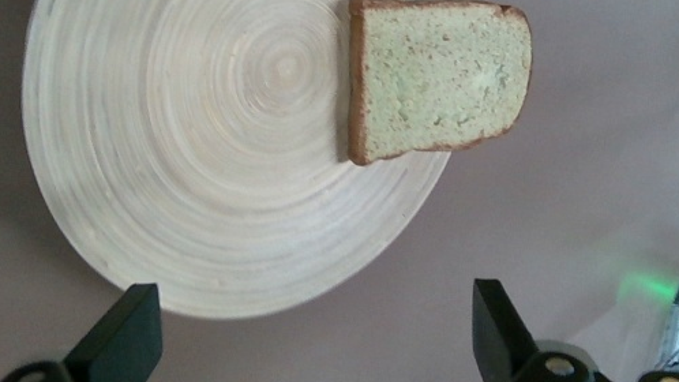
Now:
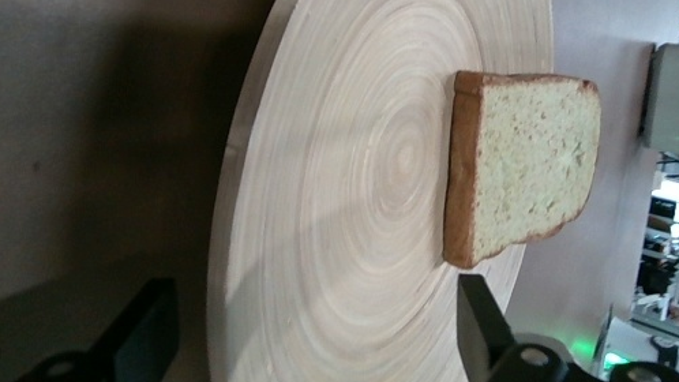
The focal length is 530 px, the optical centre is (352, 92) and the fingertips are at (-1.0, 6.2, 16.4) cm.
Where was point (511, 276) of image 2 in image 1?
[430, 180]
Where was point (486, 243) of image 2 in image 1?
[381, 146]
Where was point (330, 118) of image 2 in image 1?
[174, 30]
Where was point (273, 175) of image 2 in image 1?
[91, 65]
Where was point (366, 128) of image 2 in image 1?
[227, 40]
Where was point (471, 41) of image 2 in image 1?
out of view
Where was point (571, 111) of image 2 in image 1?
[486, 34]
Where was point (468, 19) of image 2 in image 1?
out of view
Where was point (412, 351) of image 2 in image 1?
[302, 222]
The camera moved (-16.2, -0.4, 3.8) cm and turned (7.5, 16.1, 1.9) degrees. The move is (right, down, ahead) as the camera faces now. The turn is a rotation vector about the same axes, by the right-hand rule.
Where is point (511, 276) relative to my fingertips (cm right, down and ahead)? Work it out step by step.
Same point in image 1: (430, 180)
Lens distortion: small
With the camera's turn undone = (430, 180) rotated by (-7.5, -16.1, -1.9) degrees = (284, 253)
Shift in x = 284 - 511 = -227 px
Pixels from centre = 284 - 352 = -68 px
Depth = (focal length × move right - pixels from centre × move ahead) / shift = (530 × (-16.2) - (-68) × 3.8) / (-227) = (-8586 - (-258.4)) / (-227) = -8327.6 / (-227) = 36.7 cm
Right of the camera ≈ 11.2 cm
Down from the camera ≈ 12.8 cm
From the fingertips = (right, down, depth) - fingertips = (11.2, 12.8, 36.7) - (-1.0, 6.2, 16.4) = (12.2, 6.6, 20.3) cm
Between the fingers? no
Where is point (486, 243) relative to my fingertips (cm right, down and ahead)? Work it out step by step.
Same point in image 1: (381, 146)
Lens distortion: small
With the camera's turn undone = (381, 146) rotated by (-7.5, -16.1, -1.9) degrees = (232, 222)
Shift in x = 232 - 486 = -254 px
Pixels from centre = 232 - 352 = -120 px
Depth = (focal length × move right - pixels from centre × move ahead) / shift = (530 × (-16.2) - (-120) × 3.8) / (-254) = (-8586 - (-456)) / (-254) = -8130 / (-254) = 32.0 cm
Right of the camera = (x - centre x) × depth / focal length = (486 - 352) × 32.0 / 530 = 8.1 cm
Down from the camera = (y - centre y) × depth / focal length = (243 - 92) × 32.0 / 530 = 9.1 cm
From the fingertips = (right, down, depth) - fingertips = (8.1, 9.1, 32.0) - (-1.0, 6.2, 16.4) = (9.1, 2.9, 15.6) cm
Between the fingers? no
